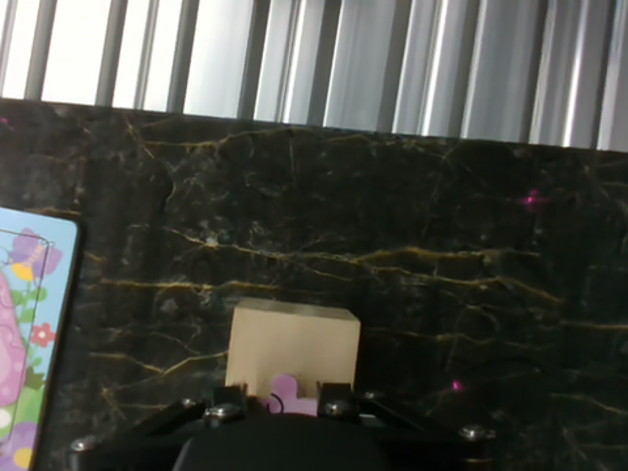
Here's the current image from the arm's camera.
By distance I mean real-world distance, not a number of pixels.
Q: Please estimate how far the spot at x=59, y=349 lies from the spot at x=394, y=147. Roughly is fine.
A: 220 millimetres
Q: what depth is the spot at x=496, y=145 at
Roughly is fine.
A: 340 millimetres
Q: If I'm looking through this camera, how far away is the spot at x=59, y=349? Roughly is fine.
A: 326 millimetres
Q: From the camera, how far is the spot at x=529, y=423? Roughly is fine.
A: 338 millimetres
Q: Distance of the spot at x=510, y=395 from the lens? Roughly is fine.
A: 337 millimetres
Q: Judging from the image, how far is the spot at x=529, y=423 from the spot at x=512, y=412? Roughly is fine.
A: 11 millimetres
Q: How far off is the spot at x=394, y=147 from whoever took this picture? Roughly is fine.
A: 337 millimetres
